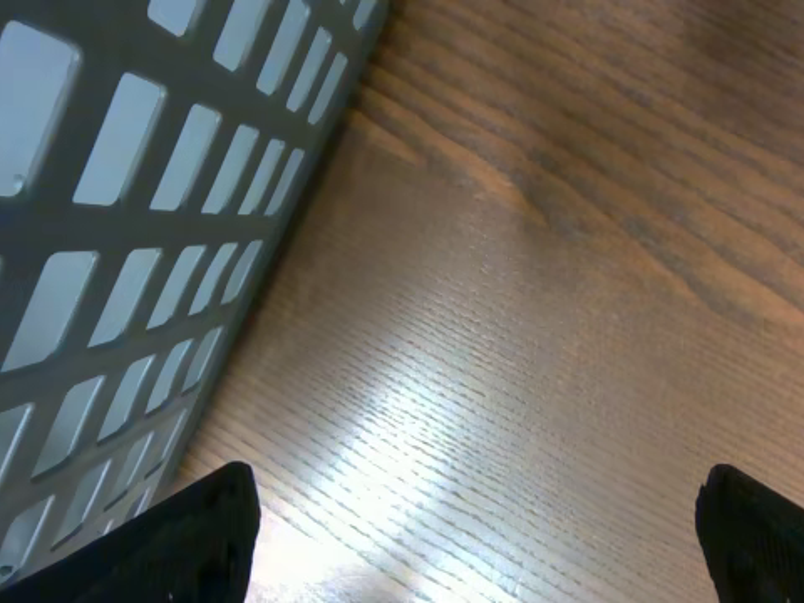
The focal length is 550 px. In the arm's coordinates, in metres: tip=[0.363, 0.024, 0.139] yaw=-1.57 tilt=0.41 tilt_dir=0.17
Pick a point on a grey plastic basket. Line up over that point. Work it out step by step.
Grey plastic basket: at (94, 273)
Spot straight below the gripper: (494, 360)
Offset right in the picture ≈ -0.080 m
Offset up in the picture ≈ 0.038 m
Picture right, in the arm's axes = (cos(yaw), sin(yaw)) = (cos(-1.57), sin(-1.57)) = (0.001, -1.000)
Picture up, in the arm's axes = (-sin(yaw), cos(yaw)) = (1.000, 0.001)
Move = offset right × picture right + offset up × picture up = -0.080 × (0.001, -1.000) + 0.038 × (1.000, 0.001) = (0.038, 0.080) m
Target = tip + move = (0.363, 0.024) + (0.038, 0.080) = (0.401, 0.104) m
Distance to move = √(0.038² + 0.080²) = 0.089 m
Already lined up (within 0.02 m)? 0.089 ≥ 0.02, so no
